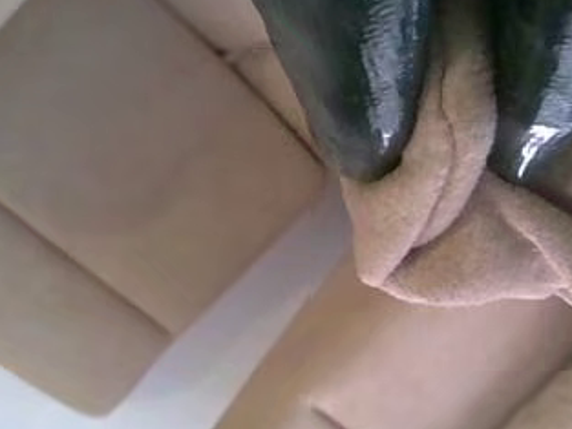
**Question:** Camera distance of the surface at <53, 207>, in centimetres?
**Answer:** 104.7

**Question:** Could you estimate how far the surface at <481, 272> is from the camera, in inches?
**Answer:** 3.8

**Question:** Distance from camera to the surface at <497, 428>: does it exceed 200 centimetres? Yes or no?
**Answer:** No.

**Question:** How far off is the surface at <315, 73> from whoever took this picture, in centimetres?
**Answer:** 6.9

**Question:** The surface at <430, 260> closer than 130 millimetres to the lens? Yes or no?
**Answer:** Yes.

